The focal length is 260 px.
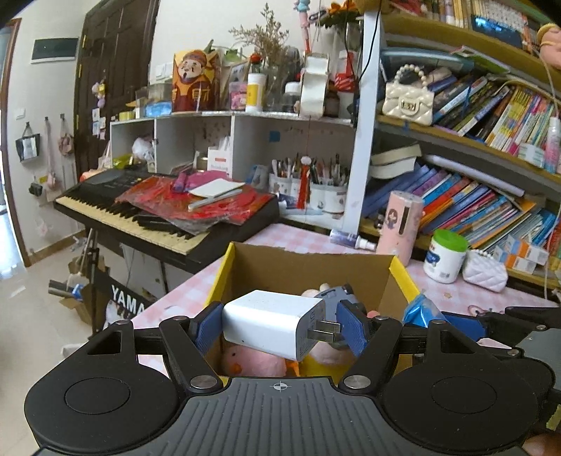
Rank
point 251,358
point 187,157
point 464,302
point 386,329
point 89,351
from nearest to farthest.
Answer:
point 89,351
point 386,329
point 251,358
point 464,302
point 187,157

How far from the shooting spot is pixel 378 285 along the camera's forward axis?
1.226 ft

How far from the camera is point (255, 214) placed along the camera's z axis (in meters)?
0.648

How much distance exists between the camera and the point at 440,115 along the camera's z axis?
50.7cm

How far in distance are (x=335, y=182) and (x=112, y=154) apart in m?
1.094

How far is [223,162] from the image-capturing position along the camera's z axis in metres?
0.860

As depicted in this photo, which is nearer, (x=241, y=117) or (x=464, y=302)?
(x=464, y=302)

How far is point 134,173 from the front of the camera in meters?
0.951

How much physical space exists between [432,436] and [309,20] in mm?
939

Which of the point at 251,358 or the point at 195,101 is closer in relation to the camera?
the point at 251,358

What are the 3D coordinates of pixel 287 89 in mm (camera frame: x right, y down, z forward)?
(16, -466, 705)

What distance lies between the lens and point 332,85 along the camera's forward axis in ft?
2.118

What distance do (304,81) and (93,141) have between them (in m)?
1.866

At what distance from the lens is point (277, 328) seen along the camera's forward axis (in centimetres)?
12.4

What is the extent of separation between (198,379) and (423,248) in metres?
0.674

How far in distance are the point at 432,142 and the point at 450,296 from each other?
0.411 metres

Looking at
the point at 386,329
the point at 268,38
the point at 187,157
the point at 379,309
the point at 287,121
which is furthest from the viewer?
the point at 187,157

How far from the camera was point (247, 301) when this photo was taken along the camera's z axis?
0.144 metres

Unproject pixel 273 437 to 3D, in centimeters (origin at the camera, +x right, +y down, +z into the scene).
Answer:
(-0.2, 3.9, 4.2)

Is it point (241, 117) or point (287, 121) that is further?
point (287, 121)

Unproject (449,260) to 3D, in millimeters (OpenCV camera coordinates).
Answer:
(364, 40, 485)

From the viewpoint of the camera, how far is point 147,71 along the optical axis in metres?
1.098

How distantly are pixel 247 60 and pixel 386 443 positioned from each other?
1083mm
